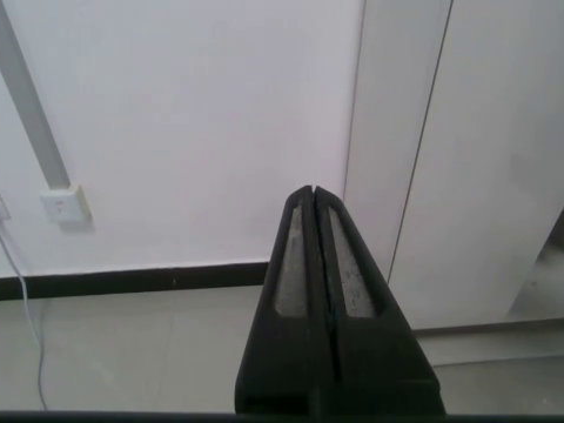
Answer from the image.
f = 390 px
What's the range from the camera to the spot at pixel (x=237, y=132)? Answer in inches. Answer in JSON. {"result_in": 25.2}
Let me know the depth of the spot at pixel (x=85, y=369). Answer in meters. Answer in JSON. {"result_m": 0.689}
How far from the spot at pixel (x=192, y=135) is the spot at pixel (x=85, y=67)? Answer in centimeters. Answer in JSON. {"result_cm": 18.1}
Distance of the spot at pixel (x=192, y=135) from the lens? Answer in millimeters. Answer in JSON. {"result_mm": 635}
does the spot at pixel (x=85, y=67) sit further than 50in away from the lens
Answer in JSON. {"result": false}
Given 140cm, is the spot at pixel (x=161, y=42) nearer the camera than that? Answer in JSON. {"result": true}
